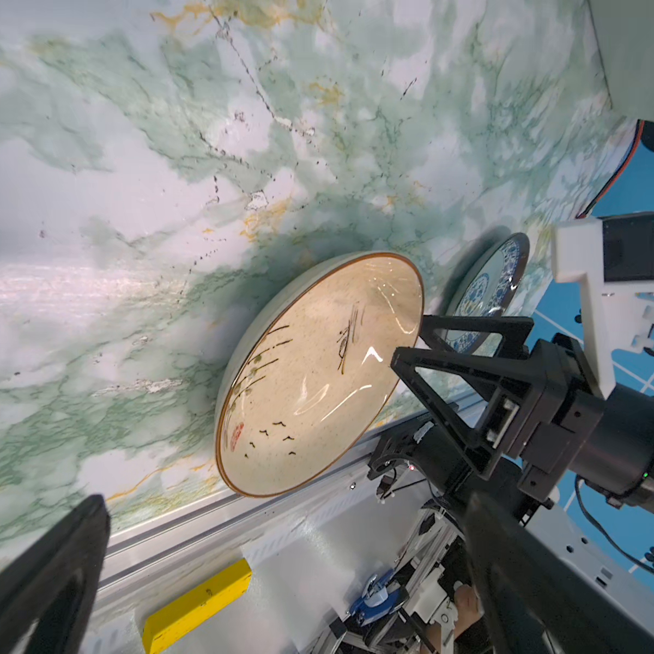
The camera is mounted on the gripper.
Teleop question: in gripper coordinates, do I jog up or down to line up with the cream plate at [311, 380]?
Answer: Down
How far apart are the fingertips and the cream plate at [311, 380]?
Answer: Approximately 7.3 in
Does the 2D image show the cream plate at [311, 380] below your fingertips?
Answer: No
